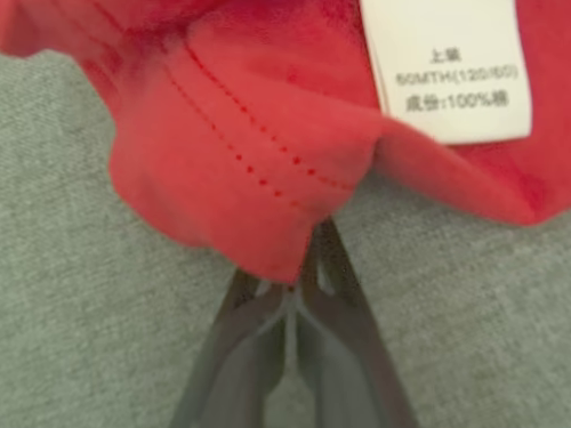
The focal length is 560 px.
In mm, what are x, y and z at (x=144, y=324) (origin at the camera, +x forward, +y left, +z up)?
(101, 25, -20)

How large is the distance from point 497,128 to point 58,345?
8.6cm

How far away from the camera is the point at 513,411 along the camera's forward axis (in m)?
0.090

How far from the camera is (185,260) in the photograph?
10.3cm

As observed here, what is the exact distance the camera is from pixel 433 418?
91 millimetres

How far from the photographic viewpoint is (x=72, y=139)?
114 millimetres

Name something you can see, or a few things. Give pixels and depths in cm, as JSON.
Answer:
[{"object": "small white care label", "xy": [445, 46], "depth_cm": 9.3}]

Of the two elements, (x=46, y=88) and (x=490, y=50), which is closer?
(x=490, y=50)

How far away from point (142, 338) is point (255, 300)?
0.093ft

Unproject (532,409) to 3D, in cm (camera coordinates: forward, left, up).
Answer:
(8.9, -3.8, -3.0)

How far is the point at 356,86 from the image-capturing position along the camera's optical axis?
9.6cm

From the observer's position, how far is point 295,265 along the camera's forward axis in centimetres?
8.6

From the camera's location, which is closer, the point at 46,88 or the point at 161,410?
the point at 161,410

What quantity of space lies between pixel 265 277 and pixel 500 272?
4.0 cm

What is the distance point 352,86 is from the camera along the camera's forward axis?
0.096 m

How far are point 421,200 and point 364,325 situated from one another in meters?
0.031

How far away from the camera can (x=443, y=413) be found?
9.1 cm

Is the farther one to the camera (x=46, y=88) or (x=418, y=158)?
(x=46, y=88)
